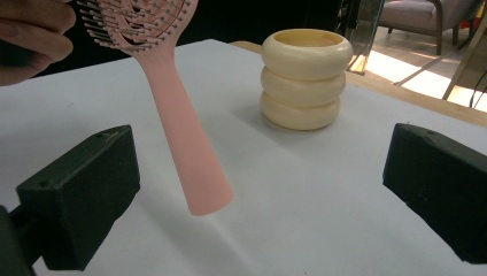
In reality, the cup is 9.5cm wide.
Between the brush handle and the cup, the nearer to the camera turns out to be the brush handle.
